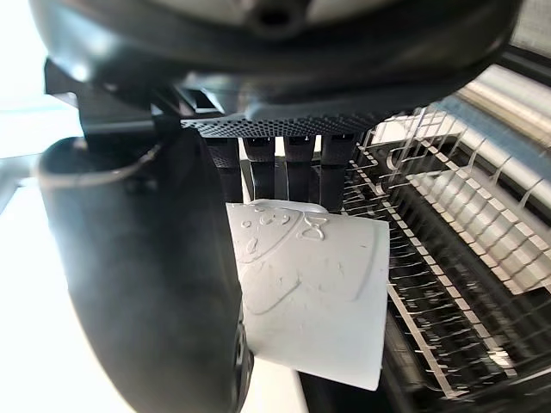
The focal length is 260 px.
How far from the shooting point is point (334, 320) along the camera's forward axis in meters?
0.09

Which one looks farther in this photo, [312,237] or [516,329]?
[516,329]

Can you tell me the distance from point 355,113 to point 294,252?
0.06 m

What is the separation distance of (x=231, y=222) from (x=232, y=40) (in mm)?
79

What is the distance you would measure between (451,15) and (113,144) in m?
0.06

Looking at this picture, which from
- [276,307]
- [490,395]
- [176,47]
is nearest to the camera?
[176,47]

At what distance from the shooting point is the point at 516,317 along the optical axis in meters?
0.34

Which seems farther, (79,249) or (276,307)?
(276,307)

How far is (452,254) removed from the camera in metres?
0.42

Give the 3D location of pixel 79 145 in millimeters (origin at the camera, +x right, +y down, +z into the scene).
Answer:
(-35, -11, 46)

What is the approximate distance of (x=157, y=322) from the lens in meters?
0.05

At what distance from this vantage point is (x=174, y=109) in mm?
57

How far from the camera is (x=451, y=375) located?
0.31 meters

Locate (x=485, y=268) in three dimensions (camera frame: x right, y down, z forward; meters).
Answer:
(0.316, 0.091, 0.395)

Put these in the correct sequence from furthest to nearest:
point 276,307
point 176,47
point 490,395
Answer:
point 490,395
point 276,307
point 176,47

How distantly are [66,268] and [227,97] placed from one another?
4.3 cm

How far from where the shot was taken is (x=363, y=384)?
86mm

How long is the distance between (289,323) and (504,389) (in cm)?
36.1

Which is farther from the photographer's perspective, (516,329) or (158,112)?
(516,329)

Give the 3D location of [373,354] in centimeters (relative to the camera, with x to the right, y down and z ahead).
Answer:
(3.1, 4.7, 8.5)

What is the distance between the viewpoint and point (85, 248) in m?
0.04

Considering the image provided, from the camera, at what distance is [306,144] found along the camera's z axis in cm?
11.8

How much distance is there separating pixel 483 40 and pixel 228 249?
67mm
